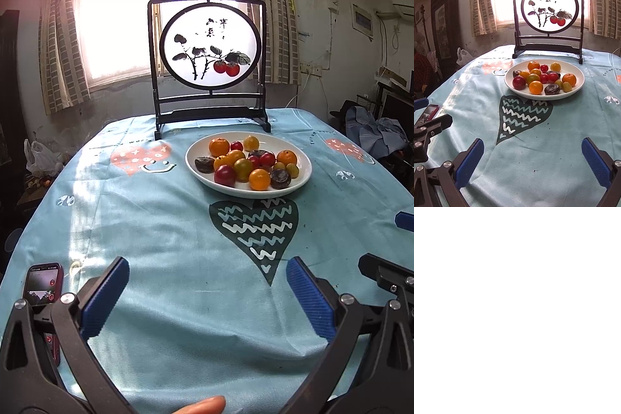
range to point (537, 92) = 12.0in.
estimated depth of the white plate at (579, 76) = 13.5in.
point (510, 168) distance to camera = 7.4in.
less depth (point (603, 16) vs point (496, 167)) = Point (496, 167).
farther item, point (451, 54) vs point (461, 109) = Point (451, 54).
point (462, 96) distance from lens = 15.2in.
